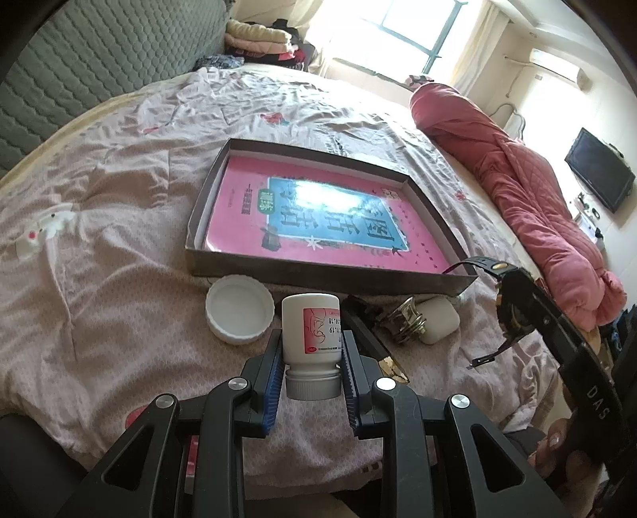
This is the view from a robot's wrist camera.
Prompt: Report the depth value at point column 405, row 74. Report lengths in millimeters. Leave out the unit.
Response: 2123

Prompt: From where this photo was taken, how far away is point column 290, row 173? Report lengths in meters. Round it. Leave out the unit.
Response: 0.32

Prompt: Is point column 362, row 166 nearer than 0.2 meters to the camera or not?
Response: no

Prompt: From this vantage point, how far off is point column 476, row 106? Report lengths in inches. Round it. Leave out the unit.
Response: 28

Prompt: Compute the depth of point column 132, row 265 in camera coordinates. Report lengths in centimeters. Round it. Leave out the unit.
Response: 15

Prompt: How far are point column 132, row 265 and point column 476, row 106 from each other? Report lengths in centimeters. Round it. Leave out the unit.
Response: 126

